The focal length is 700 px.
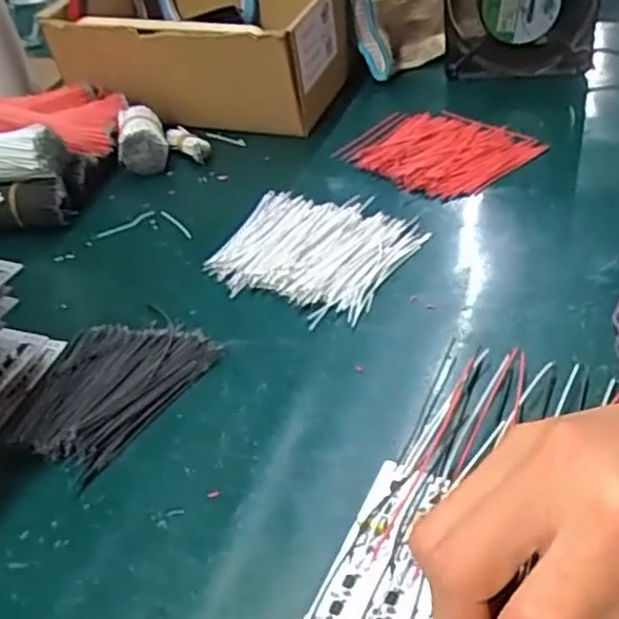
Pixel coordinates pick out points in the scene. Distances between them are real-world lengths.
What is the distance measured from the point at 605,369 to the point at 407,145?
0.242 metres

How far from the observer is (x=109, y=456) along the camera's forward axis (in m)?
0.337

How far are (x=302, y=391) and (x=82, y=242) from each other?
222mm

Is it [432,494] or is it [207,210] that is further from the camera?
[207,210]

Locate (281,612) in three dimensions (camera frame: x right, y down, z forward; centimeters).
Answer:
(-1.1, 11.7, 27.0)

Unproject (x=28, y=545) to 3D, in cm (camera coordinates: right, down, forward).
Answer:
(-11.9, 10.1, 30.8)

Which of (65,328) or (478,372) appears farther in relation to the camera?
(65,328)

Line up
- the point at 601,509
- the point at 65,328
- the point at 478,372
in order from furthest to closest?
the point at 65,328, the point at 478,372, the point at 601,509

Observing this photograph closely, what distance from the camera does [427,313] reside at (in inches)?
15.08

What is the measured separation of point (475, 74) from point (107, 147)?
30.2 cm

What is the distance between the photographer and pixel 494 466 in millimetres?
220

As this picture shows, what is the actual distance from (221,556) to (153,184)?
12.94 inches

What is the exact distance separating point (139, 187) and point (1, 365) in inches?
8.20

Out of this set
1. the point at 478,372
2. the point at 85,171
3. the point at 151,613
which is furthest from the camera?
the point at 85,171

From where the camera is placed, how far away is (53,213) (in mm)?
498

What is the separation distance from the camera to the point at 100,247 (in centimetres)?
48.7

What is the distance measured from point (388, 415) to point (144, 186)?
0.984 feet

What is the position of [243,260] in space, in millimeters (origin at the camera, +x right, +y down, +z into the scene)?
(-40, -30, 439)

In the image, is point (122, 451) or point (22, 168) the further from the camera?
point (22, 168)

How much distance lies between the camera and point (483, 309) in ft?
1.226

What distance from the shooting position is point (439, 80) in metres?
0.606

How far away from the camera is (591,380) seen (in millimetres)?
328

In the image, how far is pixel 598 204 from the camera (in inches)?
17.29
